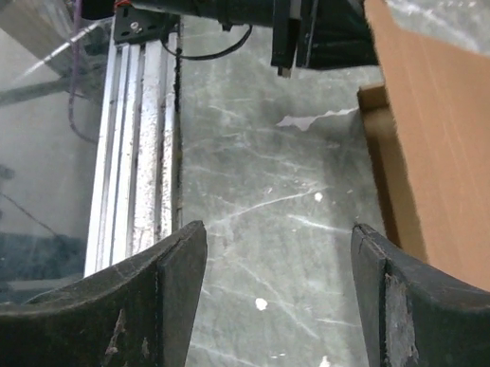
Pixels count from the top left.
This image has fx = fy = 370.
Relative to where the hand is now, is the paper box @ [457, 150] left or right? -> right
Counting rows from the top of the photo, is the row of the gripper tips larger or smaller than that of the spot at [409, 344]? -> smaller
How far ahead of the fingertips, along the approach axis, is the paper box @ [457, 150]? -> 3.3 in
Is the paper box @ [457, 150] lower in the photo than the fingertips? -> no
